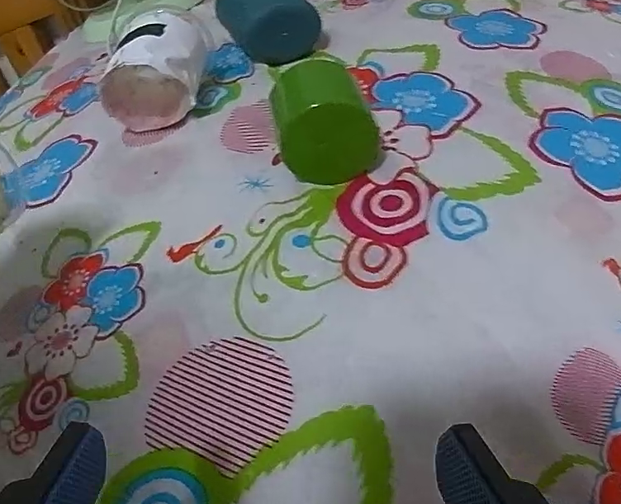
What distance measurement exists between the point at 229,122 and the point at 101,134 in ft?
0.351

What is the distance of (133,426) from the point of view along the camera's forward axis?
181mm

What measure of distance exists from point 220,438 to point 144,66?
0.747ft

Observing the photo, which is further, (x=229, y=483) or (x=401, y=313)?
(x=401, y=313)

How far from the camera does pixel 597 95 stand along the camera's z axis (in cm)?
28.2

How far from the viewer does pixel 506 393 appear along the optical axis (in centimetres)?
16.4

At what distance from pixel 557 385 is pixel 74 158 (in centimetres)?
33.5

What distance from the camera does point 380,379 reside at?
0.178 metres

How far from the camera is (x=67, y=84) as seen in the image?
460 mm

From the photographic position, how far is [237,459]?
16.5cm

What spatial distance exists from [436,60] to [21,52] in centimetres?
72.8

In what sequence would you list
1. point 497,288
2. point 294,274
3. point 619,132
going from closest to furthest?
point 497,288 → point 294,274 → point 619,132

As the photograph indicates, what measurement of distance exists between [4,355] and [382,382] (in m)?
0.185

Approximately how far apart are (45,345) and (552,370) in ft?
0.728

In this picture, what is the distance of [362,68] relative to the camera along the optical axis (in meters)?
0.347

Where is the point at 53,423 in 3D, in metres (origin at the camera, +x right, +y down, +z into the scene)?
(-0.109, 0.072, 0.187)

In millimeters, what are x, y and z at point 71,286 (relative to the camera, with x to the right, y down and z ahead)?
(-124, 17, 244)

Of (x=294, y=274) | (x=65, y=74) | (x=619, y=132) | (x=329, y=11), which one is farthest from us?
(x=65, y=74)

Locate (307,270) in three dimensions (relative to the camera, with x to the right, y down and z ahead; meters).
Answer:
(-0.001, 0.008, 0.220)

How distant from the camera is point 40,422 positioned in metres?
0.188

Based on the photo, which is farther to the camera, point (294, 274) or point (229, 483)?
point (294, 274)

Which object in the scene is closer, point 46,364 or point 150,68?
point 46,364

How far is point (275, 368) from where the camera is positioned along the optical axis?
18.9cm
